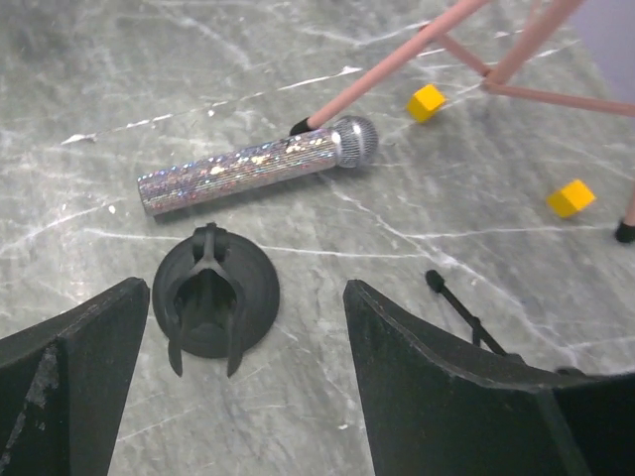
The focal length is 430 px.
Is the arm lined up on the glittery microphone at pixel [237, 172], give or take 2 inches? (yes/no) no
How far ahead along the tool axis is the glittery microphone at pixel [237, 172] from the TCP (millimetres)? Around 218 millimetres forward.
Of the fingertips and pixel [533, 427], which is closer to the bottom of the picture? Pixel [533, 427] is nearer the bottom of the picture than the fingertips.
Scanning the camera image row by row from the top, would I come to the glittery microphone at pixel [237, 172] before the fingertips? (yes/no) Yes.
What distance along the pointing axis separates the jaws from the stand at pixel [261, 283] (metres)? It's 0.138 metres.
